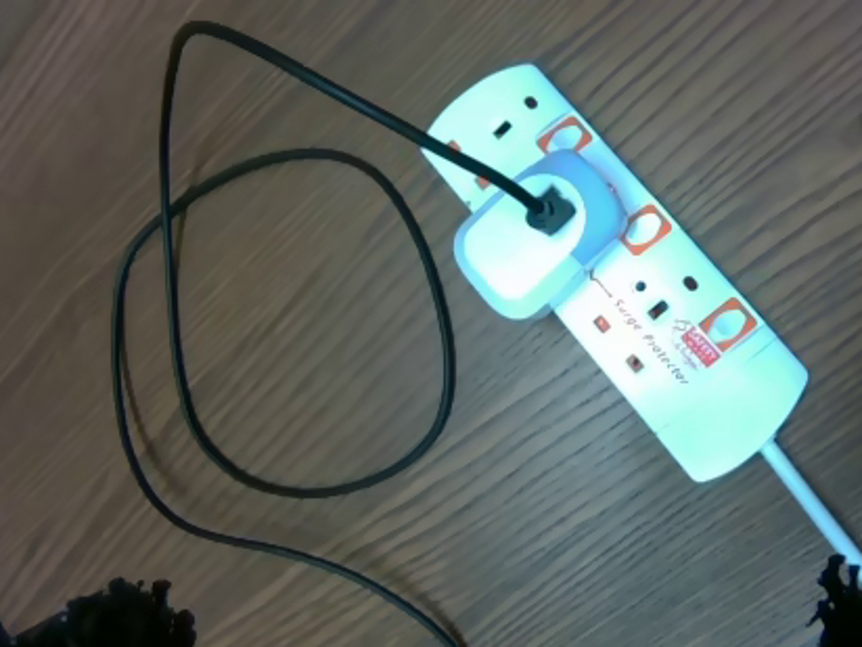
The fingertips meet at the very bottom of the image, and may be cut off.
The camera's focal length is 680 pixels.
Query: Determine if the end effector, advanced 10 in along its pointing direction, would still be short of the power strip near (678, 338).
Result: No
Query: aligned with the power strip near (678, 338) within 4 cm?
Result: No
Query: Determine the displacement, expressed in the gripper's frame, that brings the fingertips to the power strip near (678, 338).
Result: Right 3.0 in, then down 1.4 in, then forward 7.7 in
